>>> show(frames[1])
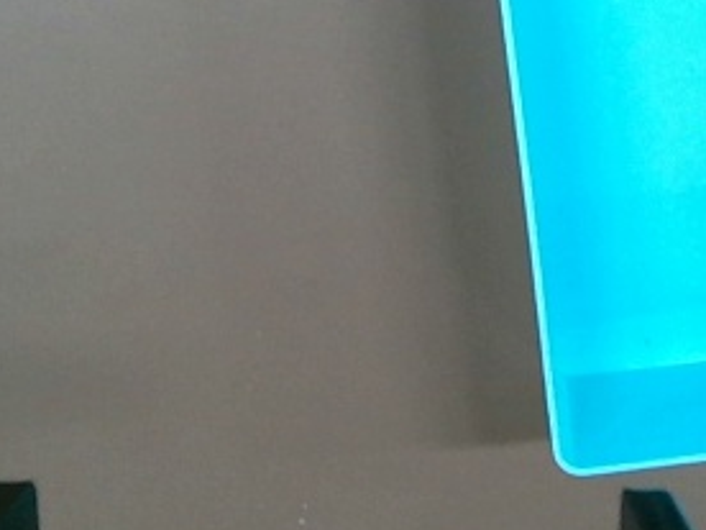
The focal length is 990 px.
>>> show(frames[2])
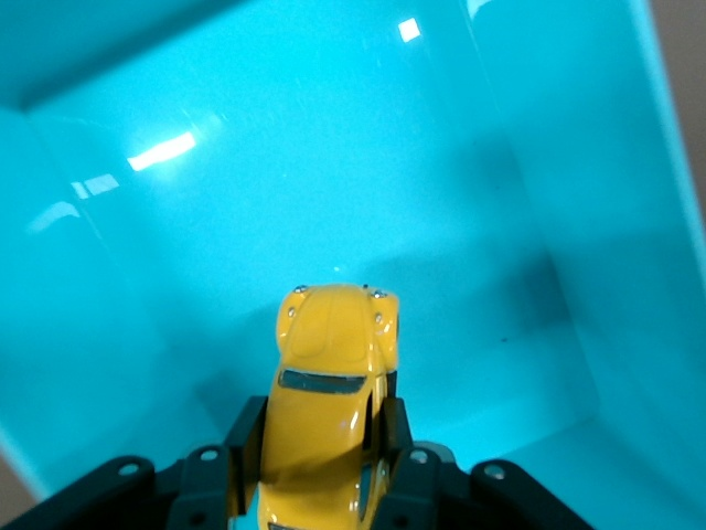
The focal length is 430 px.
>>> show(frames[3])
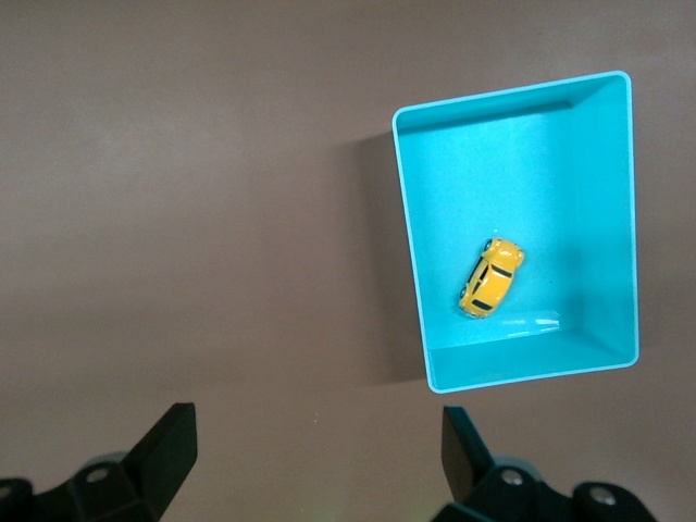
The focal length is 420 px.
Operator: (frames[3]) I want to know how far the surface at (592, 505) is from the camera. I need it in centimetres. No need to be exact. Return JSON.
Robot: {"answer_cm": 9}
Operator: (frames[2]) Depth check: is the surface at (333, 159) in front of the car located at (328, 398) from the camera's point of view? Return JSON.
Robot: {"answer": false}
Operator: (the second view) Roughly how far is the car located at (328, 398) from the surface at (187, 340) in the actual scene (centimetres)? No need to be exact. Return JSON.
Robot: {"answer_cm": 14}
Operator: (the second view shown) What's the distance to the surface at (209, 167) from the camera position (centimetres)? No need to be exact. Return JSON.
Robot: {"answer_cm": 22}
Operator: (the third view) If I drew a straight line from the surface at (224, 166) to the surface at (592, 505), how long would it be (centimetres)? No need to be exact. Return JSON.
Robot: {"answer_cm": 53}
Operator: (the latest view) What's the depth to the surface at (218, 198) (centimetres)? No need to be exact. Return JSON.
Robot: {"answer_cm": 55}
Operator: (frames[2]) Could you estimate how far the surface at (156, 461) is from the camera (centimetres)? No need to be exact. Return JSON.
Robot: {"answer_cm": 21}
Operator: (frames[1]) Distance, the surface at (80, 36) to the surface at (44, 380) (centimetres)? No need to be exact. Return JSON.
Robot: {"answer_cm": 22}
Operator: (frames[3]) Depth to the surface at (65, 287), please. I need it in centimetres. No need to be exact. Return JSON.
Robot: {"answer_cm": 58}
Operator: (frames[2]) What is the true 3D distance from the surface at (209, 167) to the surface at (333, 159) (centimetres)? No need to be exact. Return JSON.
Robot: {"answer_cm": 7}
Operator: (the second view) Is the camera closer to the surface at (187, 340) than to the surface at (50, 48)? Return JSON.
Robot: {"answer": false}
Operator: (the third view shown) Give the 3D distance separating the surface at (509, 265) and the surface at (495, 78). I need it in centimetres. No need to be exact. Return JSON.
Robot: {"answer_cm": 23}
